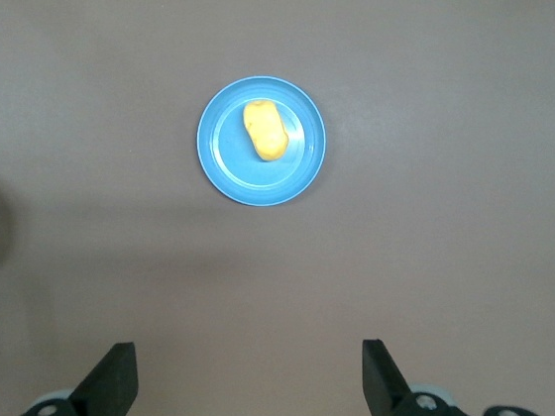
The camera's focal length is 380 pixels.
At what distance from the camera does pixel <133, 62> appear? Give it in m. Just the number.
0.586
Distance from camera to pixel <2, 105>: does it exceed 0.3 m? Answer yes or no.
Yes.
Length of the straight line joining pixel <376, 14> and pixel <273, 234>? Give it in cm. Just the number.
38.0
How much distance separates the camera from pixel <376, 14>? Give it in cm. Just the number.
58.8
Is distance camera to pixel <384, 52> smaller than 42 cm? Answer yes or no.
No.
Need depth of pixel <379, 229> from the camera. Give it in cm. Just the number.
63.5
